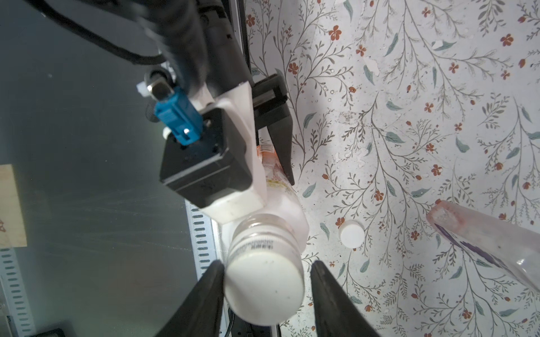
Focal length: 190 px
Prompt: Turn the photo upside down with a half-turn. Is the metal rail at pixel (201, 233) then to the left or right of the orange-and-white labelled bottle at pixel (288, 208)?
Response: right

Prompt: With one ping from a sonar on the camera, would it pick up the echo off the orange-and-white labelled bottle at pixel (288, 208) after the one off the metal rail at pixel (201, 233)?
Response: no

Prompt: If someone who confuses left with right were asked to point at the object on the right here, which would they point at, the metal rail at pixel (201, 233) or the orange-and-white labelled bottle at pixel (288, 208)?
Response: the metal rail

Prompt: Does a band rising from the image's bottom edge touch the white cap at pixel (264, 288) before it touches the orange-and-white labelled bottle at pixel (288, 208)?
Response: yes

